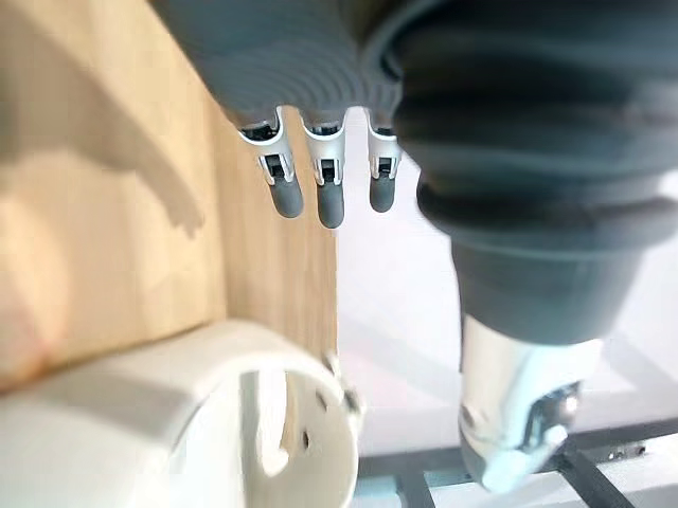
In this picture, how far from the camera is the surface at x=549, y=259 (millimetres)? 51 millimetres.
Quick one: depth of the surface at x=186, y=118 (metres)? 0.131 metres.
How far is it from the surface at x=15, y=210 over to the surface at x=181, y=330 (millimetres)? 77 millimetres.
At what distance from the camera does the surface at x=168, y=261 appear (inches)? 5.2 inches.
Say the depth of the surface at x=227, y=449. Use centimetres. 16.4 centimetres.
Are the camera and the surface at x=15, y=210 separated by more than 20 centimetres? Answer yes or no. No.
